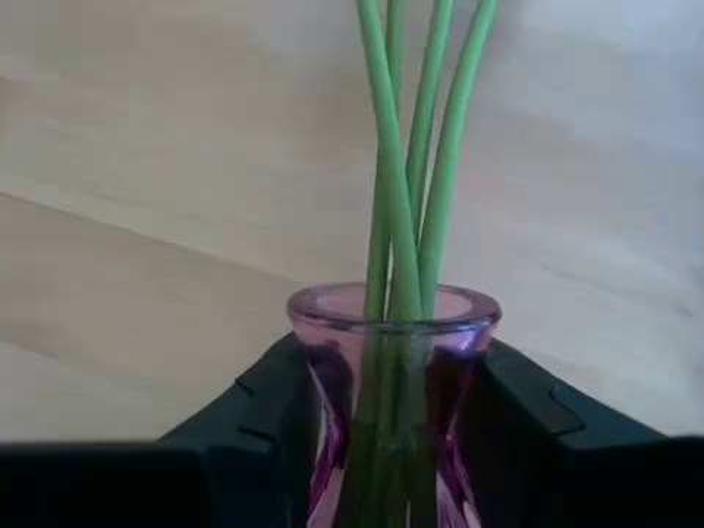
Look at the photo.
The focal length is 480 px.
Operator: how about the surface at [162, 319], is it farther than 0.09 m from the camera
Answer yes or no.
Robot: yes
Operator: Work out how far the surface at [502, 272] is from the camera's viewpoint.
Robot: 17.4 cm
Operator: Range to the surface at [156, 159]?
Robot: 18.6 cm
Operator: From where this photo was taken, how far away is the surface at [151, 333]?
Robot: 16.0 cm
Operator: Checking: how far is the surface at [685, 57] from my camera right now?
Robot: 21.5 cm
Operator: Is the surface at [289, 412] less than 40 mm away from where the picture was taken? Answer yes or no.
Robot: no
